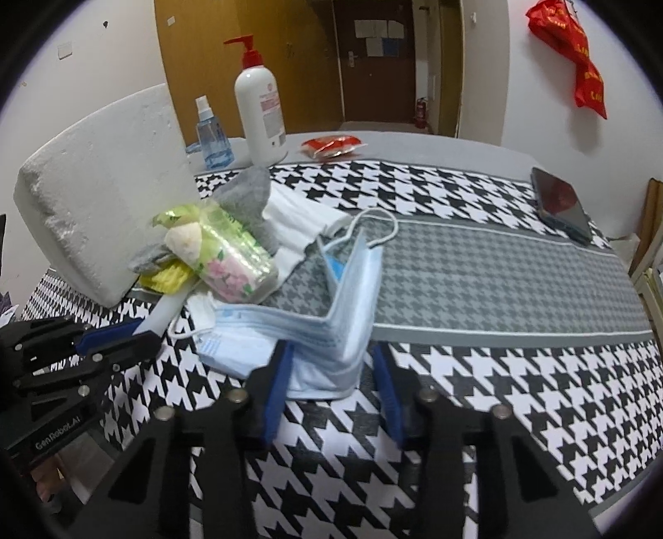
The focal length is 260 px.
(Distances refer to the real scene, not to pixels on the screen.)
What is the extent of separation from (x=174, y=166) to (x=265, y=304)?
0.626ft

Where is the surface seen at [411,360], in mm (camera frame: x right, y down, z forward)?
(41, 41, 124)

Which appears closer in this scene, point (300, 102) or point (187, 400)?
point (187, 400)

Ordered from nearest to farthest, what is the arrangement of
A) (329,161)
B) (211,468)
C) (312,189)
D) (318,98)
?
(211,468)
(312,189)
(329,161)
(318,98)

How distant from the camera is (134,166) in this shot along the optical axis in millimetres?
159

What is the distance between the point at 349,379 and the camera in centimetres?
10.8

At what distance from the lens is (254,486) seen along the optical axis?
8.5 cm

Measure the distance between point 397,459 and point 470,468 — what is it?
0.038 m

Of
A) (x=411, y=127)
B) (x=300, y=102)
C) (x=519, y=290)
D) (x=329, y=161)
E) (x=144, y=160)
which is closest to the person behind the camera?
(x=519, y=290)

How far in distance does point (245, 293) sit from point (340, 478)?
0.112 meters

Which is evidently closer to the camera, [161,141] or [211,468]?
[211,468]

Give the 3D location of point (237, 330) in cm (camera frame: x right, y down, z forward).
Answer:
(-5.1, 2.6, 12.9)

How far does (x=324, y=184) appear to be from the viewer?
0.259 metres

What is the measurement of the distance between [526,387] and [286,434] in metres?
0.130

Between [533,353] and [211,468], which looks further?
[533,353]

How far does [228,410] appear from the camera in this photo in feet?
0.223

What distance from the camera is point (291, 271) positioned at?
175mm

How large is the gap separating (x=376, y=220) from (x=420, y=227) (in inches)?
1.46

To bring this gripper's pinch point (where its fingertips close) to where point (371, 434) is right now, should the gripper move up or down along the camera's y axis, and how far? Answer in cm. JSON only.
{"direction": "down", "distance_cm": 3.4}

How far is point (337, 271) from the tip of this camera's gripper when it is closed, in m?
0.053

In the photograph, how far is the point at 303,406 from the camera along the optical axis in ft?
0.371

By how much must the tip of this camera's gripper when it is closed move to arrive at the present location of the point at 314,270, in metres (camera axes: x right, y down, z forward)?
(-0.013, -0.045, 0.044)

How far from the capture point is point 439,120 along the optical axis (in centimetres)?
206.4

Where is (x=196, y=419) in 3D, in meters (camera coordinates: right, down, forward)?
(-0.043, 0.044, 0.064)

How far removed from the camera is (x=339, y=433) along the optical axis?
0.337 feet

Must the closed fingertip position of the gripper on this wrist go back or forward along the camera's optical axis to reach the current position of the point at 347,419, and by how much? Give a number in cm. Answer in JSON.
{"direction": "back", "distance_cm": 2.2}

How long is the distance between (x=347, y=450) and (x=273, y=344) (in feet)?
0.205
